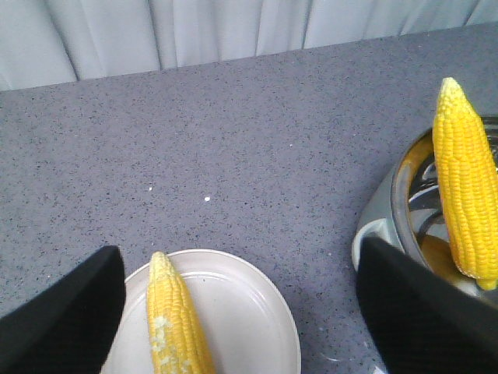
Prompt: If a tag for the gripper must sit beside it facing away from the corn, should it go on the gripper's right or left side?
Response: right

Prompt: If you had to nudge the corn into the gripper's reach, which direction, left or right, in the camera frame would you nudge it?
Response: right

